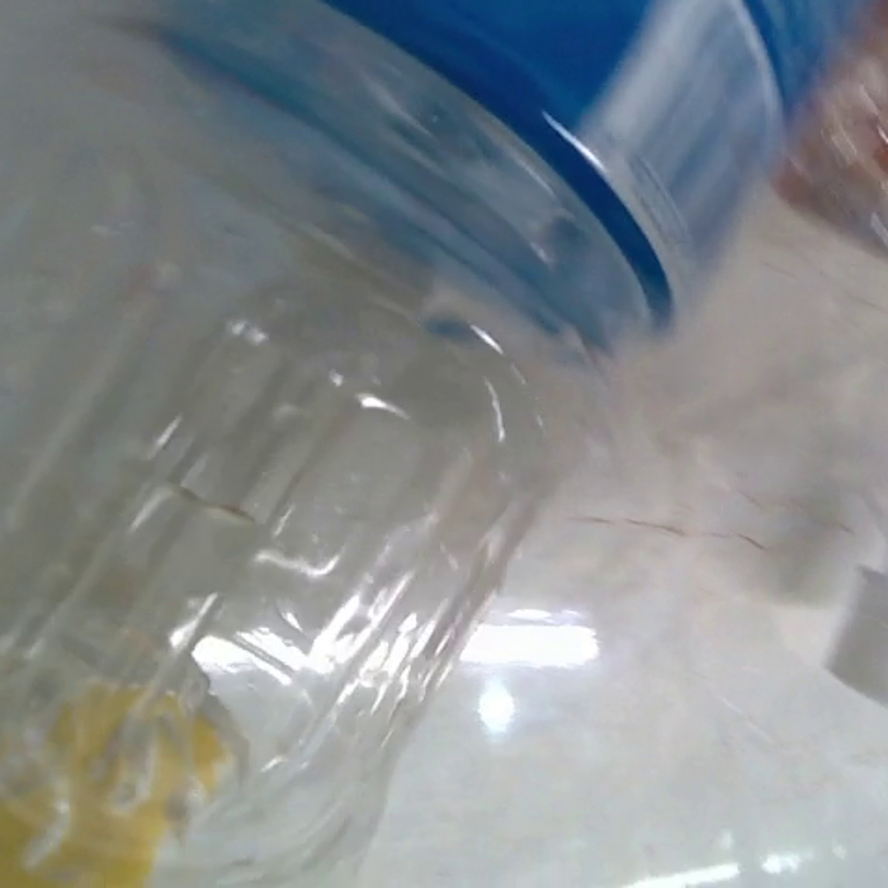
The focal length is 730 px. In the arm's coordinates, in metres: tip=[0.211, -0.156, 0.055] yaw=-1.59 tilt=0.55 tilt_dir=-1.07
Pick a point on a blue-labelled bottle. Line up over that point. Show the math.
Blue-labelled bottle: pixel (571, 108)
Where the gripper would land: (446, 615)
Offset right in the image: about 0.019 m
Offset up in the image: about 0.081 m
Image right, in the arm's axes = (cos(yaw), sin(yaw)) = (cos(-1.59), sin(-1.59)) = (-0.019, -1.000)
Image up, in the arm's axes = (-sin(yaw), cos(yaw)) = (1.000, -0.019)
Move = offset right * image right + offset up * image up = 0.019 * (-0.019, -1.000) + 0.081 * (1.000, -0.019) = (0.081, -0.021) m
Goal = tip + move = (0.211, -0.156) + (0.081, -0.021) = (0.292, -0.177) m
Distance to move = sqrt(0.081^2 + (-0.021)^2) = 0.084 m
Lined up to begin with (within 0.02 m)? 0.084 >= 0.02, so no
